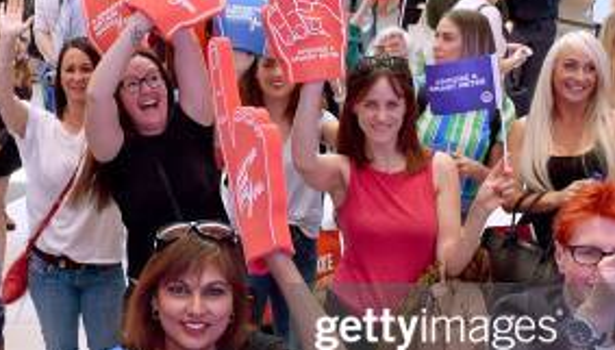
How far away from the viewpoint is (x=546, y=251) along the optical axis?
114 inches

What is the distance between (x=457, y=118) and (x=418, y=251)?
3.23 feet

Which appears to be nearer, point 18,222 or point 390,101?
point 390,101

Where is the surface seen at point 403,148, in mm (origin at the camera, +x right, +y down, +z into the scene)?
(268, -73, 3103)

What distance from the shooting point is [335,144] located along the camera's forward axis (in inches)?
129

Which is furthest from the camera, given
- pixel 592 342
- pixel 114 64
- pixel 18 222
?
pixel 18 222

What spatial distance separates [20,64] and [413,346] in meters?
2.37

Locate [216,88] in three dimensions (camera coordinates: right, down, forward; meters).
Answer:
(-0.21, -0.20, 2.50)

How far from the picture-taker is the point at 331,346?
6.53 feet

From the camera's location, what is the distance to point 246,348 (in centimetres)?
208

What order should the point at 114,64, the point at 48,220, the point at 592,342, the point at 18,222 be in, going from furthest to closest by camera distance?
the point at 18,222 → the point at 48,220 → the point at 114,64 → the point at 592,342

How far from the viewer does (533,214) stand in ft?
10.9

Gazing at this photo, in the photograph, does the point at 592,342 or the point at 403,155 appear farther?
the point at 403,155

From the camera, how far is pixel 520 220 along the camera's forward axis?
3.40m

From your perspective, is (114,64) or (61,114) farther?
(61,114)

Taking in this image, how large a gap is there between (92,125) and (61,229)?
53 cm

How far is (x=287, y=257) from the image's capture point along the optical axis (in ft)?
6.77

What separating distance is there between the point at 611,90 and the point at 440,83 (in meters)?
0.67

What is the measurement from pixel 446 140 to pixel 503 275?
1.12 m

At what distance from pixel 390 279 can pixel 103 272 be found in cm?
99

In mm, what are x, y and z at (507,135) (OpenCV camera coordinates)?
(665, -129, 3721)

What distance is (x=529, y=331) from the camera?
7.13 ft

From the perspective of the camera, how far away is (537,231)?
3.31 m
